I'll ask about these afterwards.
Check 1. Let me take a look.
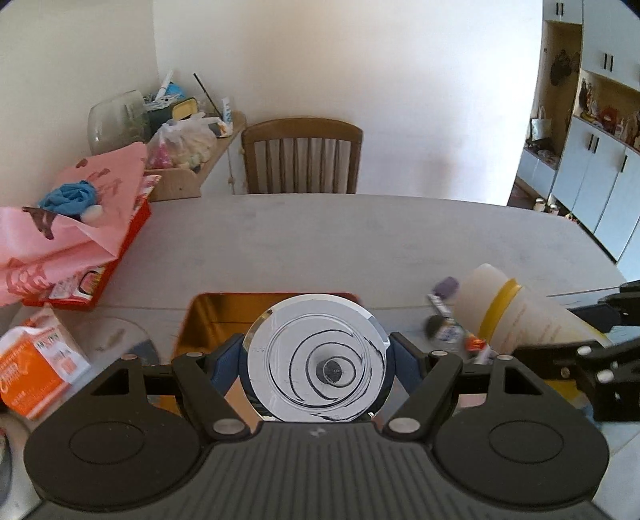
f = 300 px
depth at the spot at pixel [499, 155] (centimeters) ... 116.5
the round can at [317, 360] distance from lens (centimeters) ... 13.1
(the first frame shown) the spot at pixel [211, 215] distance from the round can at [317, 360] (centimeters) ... 48.9
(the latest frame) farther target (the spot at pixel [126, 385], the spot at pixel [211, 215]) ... spot at pixel [211, 215]
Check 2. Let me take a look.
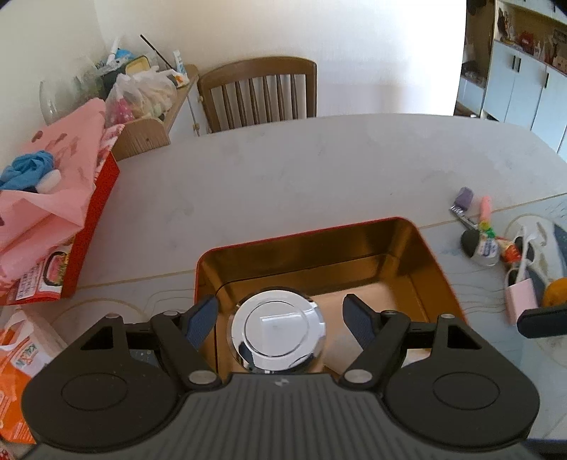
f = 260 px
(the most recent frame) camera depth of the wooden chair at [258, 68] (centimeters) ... 85.3
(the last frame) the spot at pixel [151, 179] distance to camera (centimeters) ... 40.0
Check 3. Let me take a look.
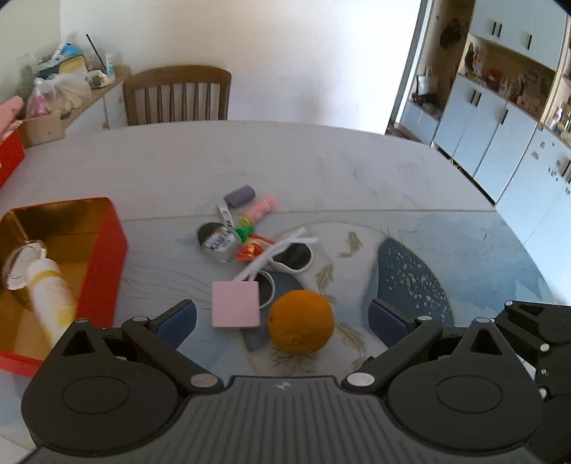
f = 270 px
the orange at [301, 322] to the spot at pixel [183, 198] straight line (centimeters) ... 23.9
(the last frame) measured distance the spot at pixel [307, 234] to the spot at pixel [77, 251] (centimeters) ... 28.8
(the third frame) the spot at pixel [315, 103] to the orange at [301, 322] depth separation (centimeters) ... 95.9
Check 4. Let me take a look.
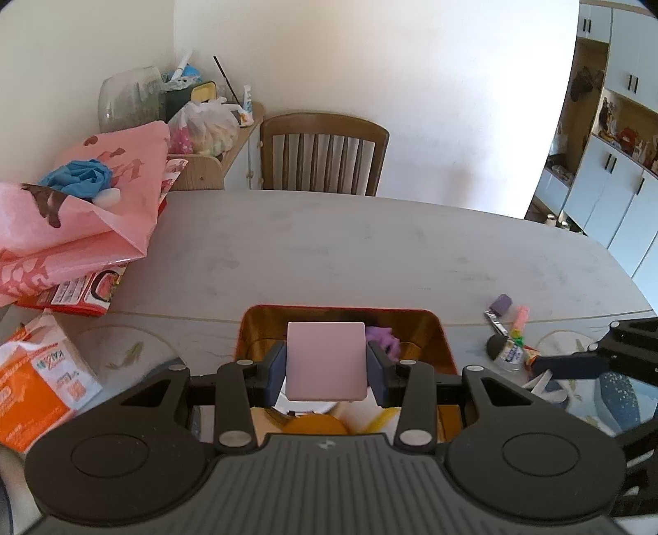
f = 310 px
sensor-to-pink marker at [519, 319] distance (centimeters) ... 35.0
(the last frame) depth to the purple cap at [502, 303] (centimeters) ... 37.0
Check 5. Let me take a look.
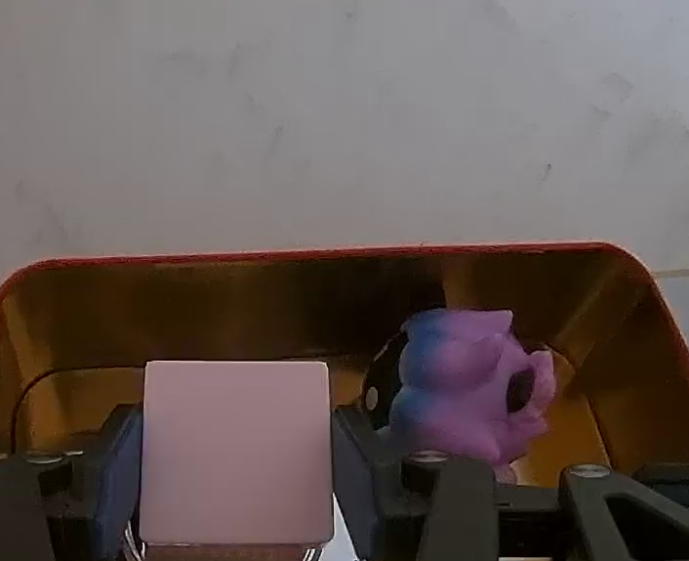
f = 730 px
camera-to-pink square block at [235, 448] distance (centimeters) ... 14.7
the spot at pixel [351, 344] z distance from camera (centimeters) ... 21.7
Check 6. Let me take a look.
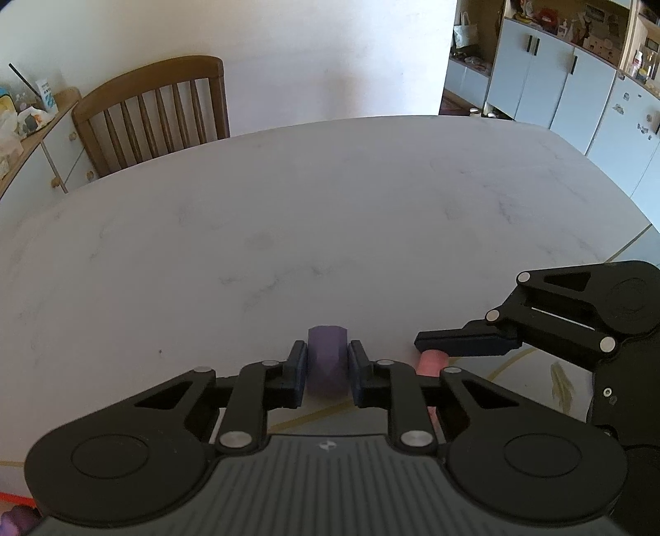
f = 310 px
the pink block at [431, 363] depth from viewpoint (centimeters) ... 15.1
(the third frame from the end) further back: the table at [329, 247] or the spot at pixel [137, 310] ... table at [329, 247]
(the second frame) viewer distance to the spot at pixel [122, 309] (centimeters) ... 24.5
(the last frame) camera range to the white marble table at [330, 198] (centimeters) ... 25.3
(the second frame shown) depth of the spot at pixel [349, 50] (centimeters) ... 88.5
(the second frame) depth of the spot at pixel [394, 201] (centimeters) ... 31.1
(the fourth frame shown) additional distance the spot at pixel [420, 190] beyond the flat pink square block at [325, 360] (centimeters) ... 110.2
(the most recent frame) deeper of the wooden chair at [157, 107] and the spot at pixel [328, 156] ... wooden chair at [157, 107]
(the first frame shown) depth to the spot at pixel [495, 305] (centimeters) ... 14.9
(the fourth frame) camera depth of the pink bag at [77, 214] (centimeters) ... 20.2
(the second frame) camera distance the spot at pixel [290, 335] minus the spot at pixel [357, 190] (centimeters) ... -14.4
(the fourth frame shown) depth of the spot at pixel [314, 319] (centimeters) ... 28.3
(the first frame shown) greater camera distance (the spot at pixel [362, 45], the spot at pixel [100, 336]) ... spot at pixel [362, 45]
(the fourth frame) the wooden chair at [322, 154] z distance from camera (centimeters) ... 108.1
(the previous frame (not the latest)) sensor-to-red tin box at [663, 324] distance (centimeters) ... 19.7
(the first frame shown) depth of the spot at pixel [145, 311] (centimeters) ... 36.8
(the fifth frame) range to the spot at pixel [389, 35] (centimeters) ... 36.3
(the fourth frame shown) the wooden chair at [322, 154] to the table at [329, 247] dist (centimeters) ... 75.0
